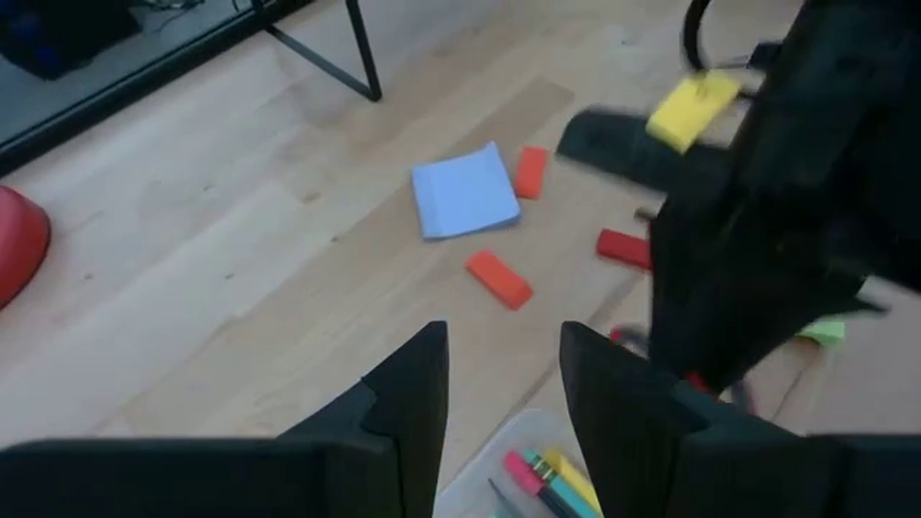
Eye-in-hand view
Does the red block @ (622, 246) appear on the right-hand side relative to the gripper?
Yes
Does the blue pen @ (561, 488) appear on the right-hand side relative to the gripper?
Yes
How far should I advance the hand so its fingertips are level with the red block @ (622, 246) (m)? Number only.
0.226
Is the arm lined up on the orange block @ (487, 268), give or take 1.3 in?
No
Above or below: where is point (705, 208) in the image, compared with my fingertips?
Above
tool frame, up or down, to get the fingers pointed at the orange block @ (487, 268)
down
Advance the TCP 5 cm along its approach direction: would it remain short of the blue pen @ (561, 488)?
Yes
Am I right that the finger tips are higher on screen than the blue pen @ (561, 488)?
Yes
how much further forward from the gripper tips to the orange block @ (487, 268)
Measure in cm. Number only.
21.9
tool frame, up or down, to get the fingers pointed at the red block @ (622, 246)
down
